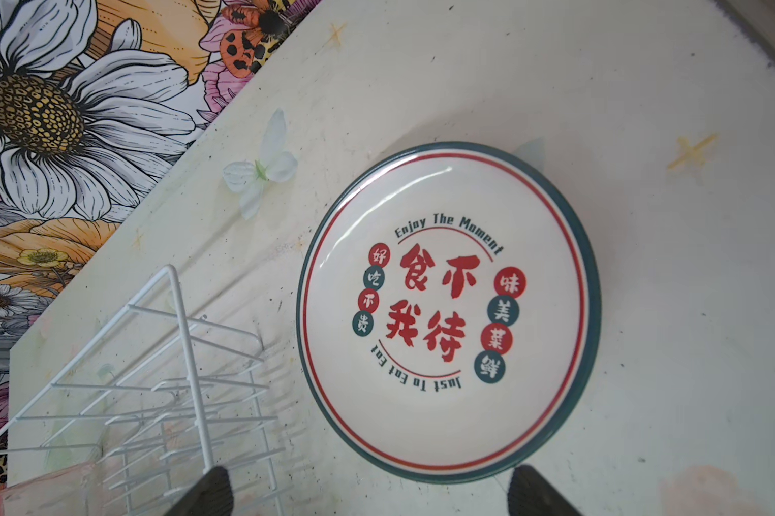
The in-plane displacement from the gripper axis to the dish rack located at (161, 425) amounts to 24 cm left and 23 cm down.
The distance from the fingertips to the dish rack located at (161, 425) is 41 cm.
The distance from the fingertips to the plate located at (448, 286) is 15 cm.
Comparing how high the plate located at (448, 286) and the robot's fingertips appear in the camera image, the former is higher.
